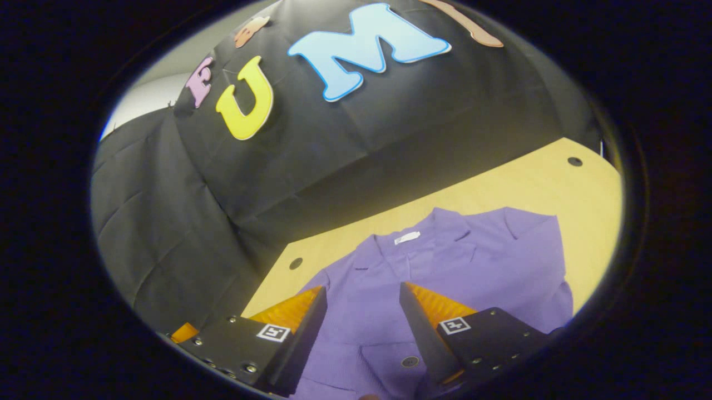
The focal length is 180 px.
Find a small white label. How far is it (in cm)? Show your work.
Pixel: (406, 238)
Endpoints: (393, 241), (420, 233)
Size in pixels = √((420 − 393)² + (241 − 233)²) = 28 px
Real size ≈ 5.6 cm
Distance from the camera = focal length × real size ÷ size in pixels = 180 × 5.6 ÷ 28 = 36.0 cm
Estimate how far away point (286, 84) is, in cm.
35.9
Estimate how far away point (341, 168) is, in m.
0.47
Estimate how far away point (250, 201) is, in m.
0.66
